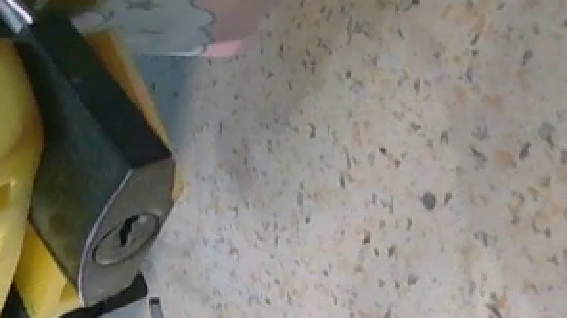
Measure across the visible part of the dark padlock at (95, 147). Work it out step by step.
Physical size ≈ 4.0 cm
Edges: (76, 30), (120, 293)
Apparent size = sqrt((120 - 76)^2 + (293 - 30)^2) = 267 px
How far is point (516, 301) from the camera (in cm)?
11.7
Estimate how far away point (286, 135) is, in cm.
18.9
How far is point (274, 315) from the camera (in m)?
0.205
